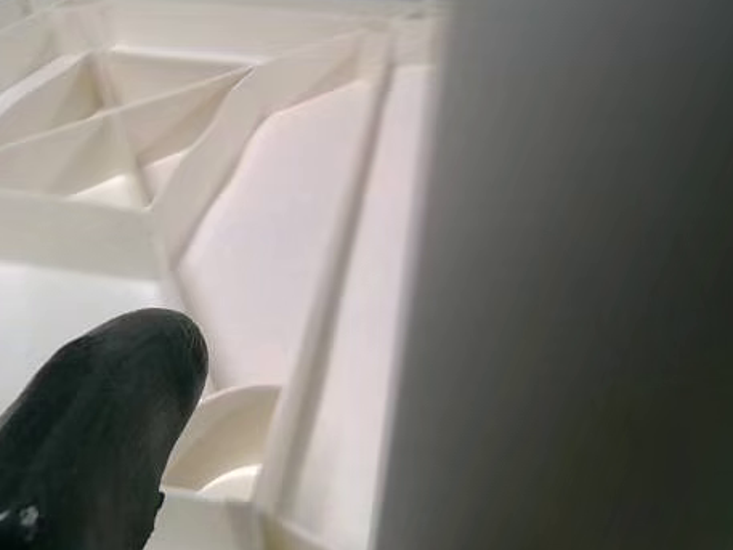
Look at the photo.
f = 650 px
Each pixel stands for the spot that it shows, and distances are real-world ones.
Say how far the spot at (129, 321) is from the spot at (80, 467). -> The spot at (80, 467) lies at a distance from the spot at (129, 321) of about 0.030 meters.
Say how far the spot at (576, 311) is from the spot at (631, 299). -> The spot at (631, 299) lies at a distance from the spot at (576, 311) of about 0.007 meters.
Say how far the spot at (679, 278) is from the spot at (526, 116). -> The spot at (526, 116) lies at a distance from the spot at (679, 278) of about 0.035 meters.
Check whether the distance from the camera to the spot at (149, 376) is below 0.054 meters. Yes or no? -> No.
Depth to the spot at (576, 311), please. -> The estimated depth of the spot at (576, 311) from the camera is 0.075 meters.
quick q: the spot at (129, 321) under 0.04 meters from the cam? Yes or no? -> No.
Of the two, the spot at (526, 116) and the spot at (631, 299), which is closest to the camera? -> Checking the spot at (526, 116) against the spot at (631, 299), the one with less depth is the spot at (631, 299).
